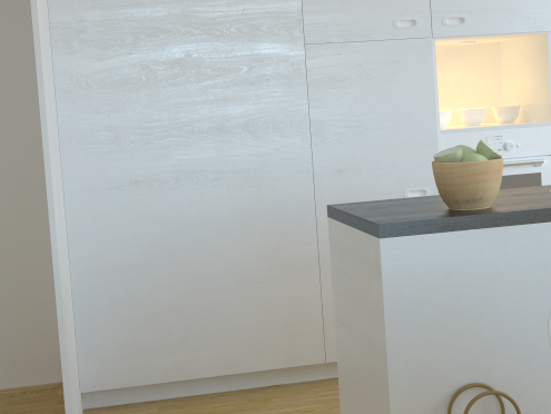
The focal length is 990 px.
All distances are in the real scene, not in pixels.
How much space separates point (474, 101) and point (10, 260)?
2495 millimetres

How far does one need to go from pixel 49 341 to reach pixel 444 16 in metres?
2.47

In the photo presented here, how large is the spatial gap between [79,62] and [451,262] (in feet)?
7.07

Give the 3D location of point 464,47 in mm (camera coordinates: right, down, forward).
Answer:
(994, -839, 5122)

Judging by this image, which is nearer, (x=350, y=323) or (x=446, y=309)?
(x=446, y=309)

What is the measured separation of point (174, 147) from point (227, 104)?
0.30 m

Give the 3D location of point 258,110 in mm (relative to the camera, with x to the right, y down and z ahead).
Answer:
(-74, -428, 4369)

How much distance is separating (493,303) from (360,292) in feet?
1.31

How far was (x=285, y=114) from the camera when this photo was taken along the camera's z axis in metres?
4.39

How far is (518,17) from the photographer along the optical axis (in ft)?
14.9

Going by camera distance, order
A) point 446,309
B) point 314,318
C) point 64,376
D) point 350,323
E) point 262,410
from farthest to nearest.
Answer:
point 314,318 > point 262,410 > point 64,376 > point 350,323 > point 446,309

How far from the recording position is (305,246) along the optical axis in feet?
14.6

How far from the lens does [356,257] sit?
2902mm

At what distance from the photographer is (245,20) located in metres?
4.32

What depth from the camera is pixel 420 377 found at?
2.70m

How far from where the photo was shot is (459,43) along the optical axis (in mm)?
4871

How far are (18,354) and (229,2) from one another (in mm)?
2010

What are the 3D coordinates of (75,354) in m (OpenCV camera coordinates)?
(-0.83, 0.61, 4.12)

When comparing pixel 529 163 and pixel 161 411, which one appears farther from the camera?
pixel 529 163

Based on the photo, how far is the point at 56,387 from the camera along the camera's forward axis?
15.8ft

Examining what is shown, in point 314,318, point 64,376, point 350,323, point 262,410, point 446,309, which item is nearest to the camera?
point 446,309

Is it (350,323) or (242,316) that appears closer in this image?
(350,323)

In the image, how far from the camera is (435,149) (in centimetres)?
453
